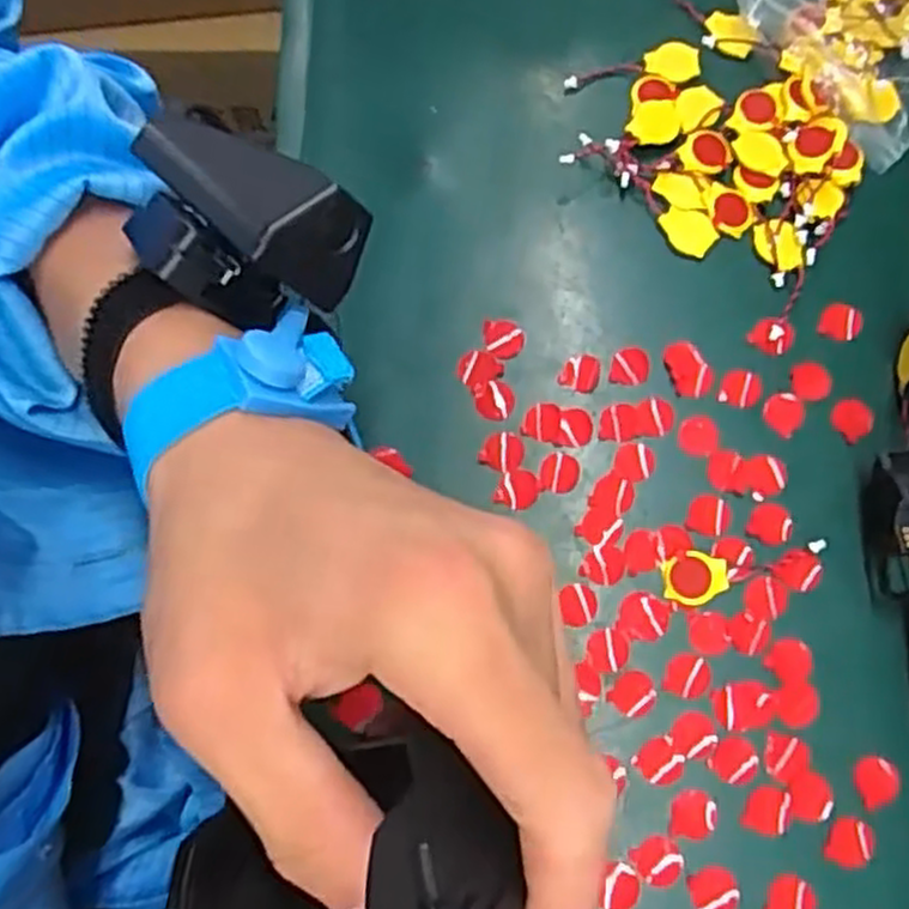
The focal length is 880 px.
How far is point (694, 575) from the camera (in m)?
0.33
